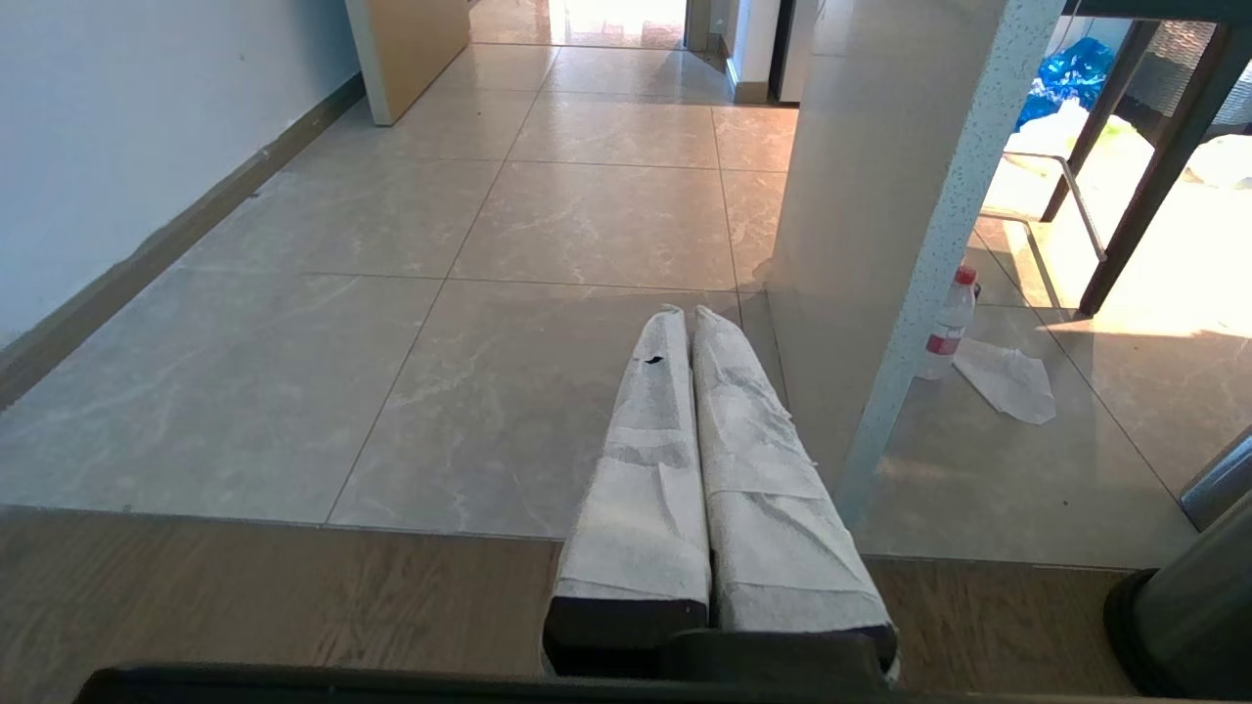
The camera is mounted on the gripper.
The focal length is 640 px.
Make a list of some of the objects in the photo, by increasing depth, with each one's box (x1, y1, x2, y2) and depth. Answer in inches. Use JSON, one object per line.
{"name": "gray metal trash can", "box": [1104, 494, 1252, 700], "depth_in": 27.5}
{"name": "plastic bottle with red cap", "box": [917, 264, 977, 380], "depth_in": 41.3}
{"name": "dark metal frame table", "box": [1041, 0, 1252, 316], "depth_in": 41.9}
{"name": "white paper tissue", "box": [953, 338, 1056, 424], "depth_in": 44.9}
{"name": "blue plastic bag", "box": [1014, 37, 1114, 132], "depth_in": 80.6}
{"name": "wooden door", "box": [345, 0, 470, 126], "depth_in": 81.5}

